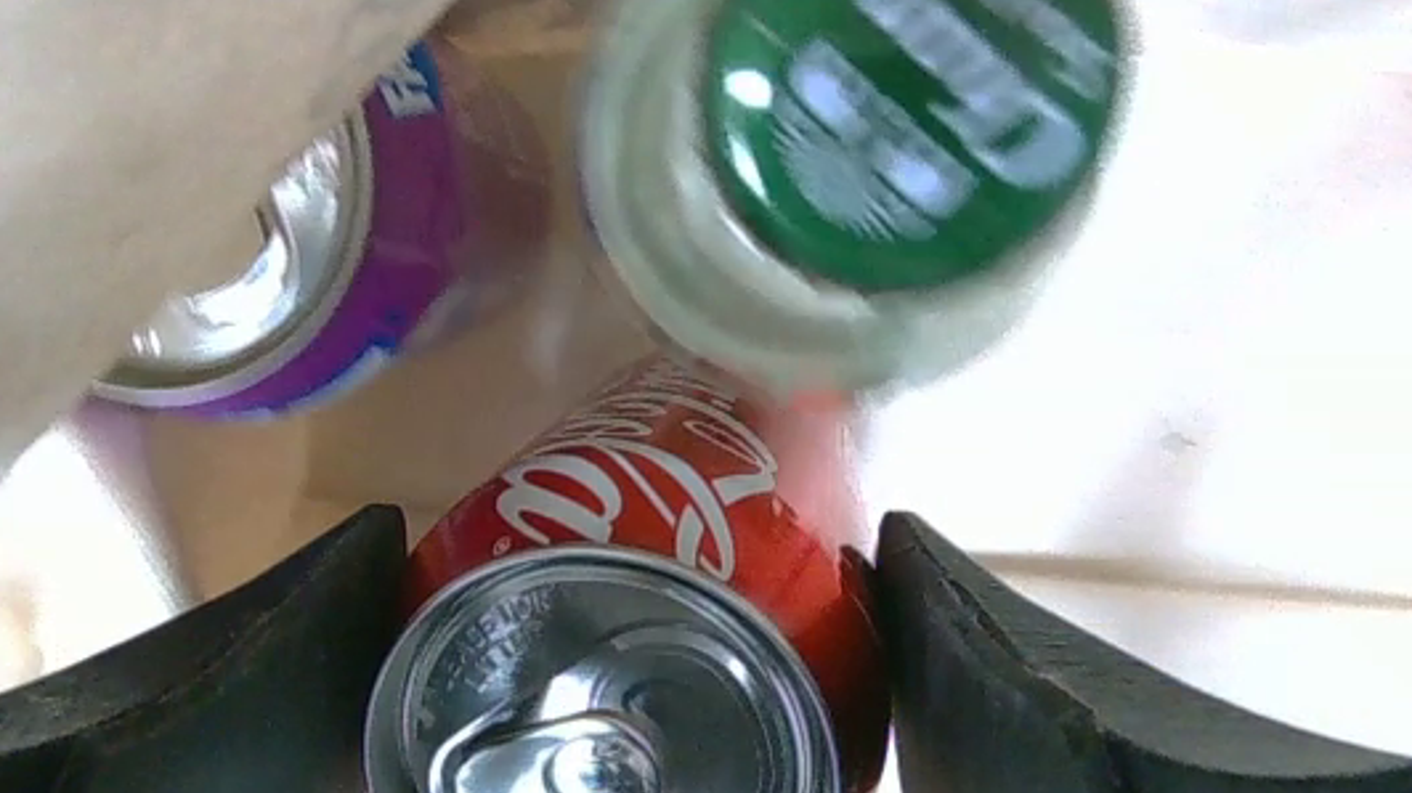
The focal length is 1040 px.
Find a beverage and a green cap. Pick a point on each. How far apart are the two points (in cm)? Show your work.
Beverage: pixel (630, 709), depth: about 11.6 cm
Green cap: pixel (914, 64), depth: about 5.9 cm
Offset across the image: about 5.7 cm
Depth offset = 11.6 - 5.9 = 5.7 cm
Straight-line distance = sqrt(offset across the image^2 + depth offset^2) = sqrt(5.7^2 + 5.7^2) = 8.1 cm
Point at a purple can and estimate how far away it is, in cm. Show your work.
Location: (407, 224)
Edge pixels: (260, 203), (406, 349)
Apparent size = sqrt((406 - 260)^2 + (349 - 203)^2) = 206 px
True size: about 2.6 cm
Depth = focal length * true size / apparent size = 1040 * 2.6 / 206 = 13.1 cm
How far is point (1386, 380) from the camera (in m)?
0.223
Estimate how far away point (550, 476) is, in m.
0.125
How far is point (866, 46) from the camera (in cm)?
5.9
